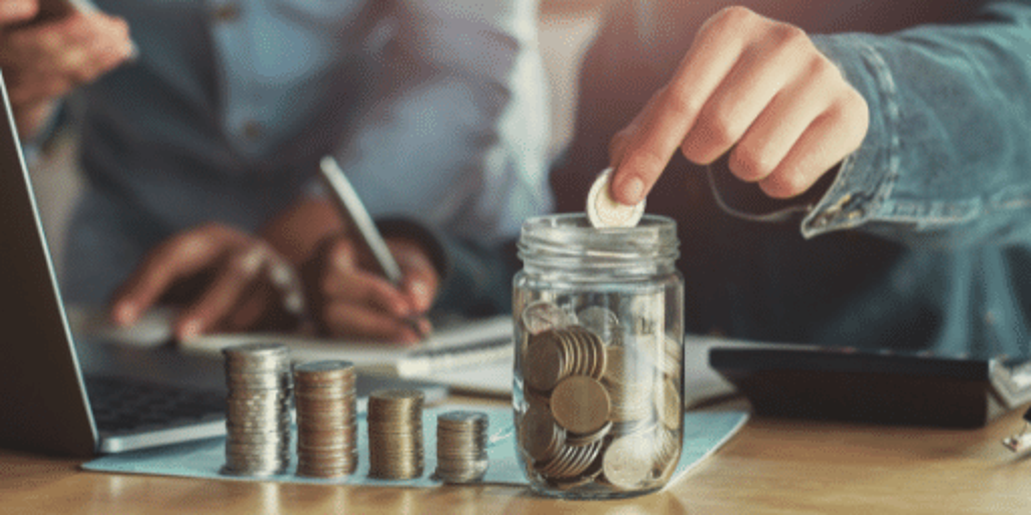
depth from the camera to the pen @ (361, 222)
0.998 m.
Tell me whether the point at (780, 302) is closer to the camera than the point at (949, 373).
No.
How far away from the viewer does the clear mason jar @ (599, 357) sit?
0.590 m.
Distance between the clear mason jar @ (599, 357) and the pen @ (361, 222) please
0.434 m.
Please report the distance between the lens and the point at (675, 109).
0.633 m.
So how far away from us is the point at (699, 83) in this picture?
0.637 m.
